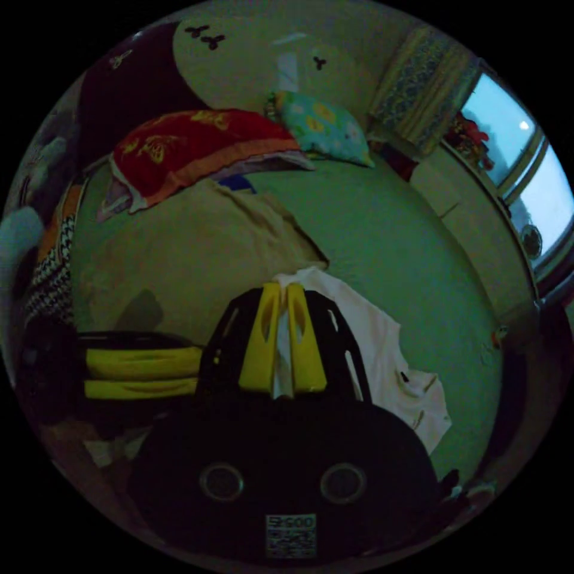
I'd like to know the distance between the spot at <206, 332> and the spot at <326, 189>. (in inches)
Roughly 27.8 inches.
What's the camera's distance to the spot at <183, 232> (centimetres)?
Roughly 30.9 centimetres.
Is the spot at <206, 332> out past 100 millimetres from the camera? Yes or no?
Yes.
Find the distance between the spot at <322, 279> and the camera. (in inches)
Roughly 14.5 inches.
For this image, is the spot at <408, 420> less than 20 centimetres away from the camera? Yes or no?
No.
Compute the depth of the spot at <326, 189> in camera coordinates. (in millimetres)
Roughly 639 millimetres.
